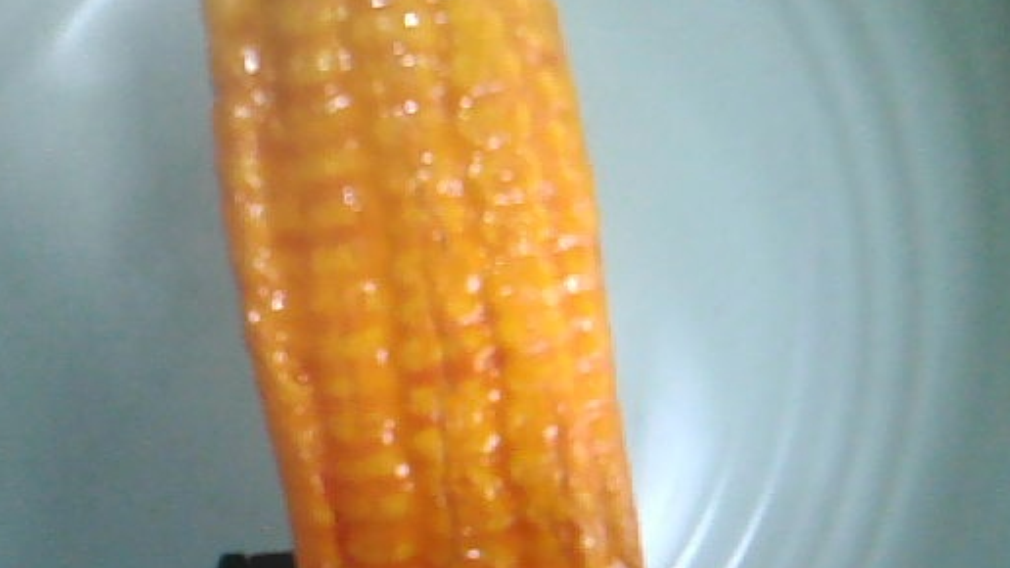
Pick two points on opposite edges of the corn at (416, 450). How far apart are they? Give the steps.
Real size ≈ 3.3 cm
Opposite edges: (280, 469), (620, 424)
Size in pixels = √((620 − 280)² + (469 − 424)²) = 343 px
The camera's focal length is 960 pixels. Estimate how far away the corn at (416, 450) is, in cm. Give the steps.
Distance from the camera = focal length × real size / size in pixels = 960 × 3.3 / 343 = 9.2 cm
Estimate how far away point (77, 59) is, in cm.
12.8
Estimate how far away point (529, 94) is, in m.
0.090
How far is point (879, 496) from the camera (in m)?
0.151
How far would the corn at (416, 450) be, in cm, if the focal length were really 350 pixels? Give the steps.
Distance from the camera = focal length × real size / size in pixels = 350 × 3.3 / 343 = 3.4 cm
